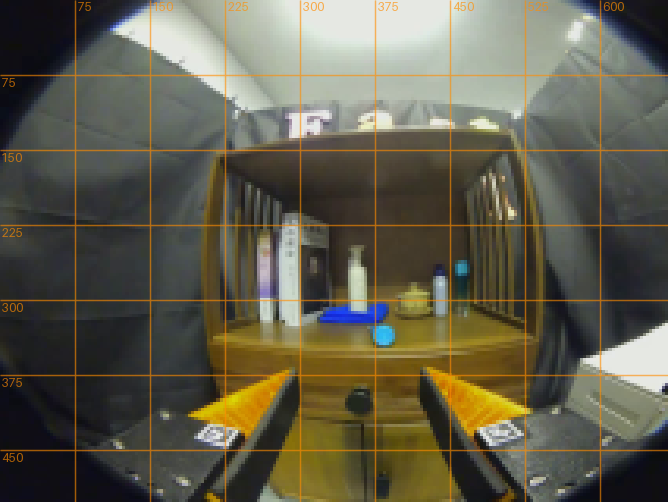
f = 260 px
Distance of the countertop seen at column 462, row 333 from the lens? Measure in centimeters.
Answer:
I'd estimate 38.0 centimetres.
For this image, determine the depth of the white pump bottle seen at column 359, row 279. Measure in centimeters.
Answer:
I'd estimate 60.6 centimetres.
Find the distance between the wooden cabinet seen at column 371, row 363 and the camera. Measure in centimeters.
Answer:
Approximately 33.1 centimetres.
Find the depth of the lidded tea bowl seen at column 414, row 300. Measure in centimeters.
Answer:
Somewhere near 54.7 centimetres.
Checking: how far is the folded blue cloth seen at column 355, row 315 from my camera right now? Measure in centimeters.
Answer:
About 54.5 centimetres.
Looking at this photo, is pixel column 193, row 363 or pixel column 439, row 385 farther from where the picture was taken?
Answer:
Pixel column 193, row 363 sits farther back.
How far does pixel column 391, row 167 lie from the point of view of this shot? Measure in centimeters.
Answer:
It's roughly 51.9 centimetres from the lens.
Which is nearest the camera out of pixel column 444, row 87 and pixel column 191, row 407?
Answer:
Looks like pixel column 191, row 407.
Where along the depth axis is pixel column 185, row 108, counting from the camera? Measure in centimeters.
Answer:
98.3 centimetres from the camera.
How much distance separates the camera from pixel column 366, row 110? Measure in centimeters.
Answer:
126.6 centimetres.
